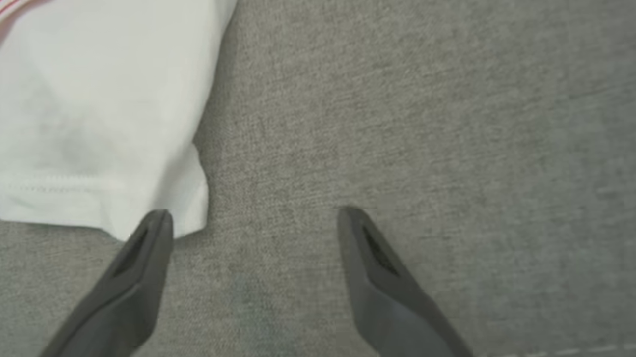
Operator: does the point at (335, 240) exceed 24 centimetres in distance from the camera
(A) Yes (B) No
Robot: (B) No
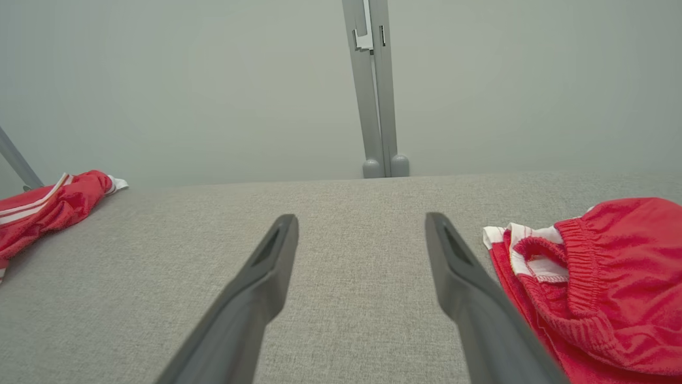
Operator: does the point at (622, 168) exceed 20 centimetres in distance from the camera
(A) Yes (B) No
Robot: (A) Yes
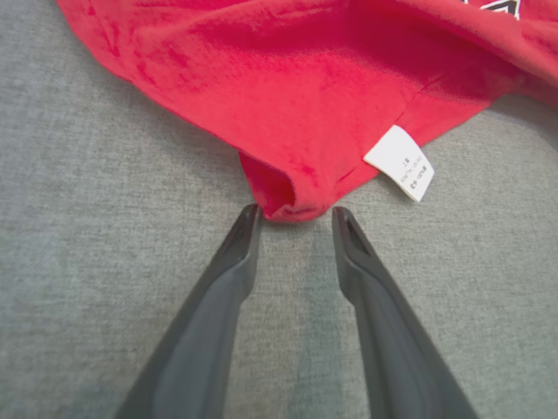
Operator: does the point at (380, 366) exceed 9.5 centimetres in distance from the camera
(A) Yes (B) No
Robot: (B) No
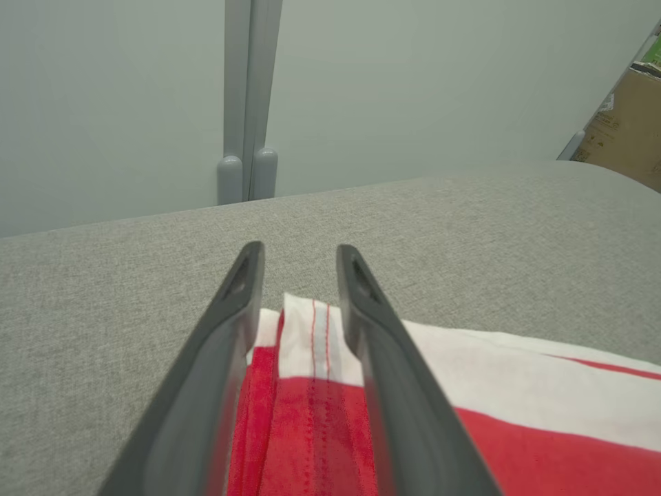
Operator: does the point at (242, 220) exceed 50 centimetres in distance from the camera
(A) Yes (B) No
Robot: (B) No
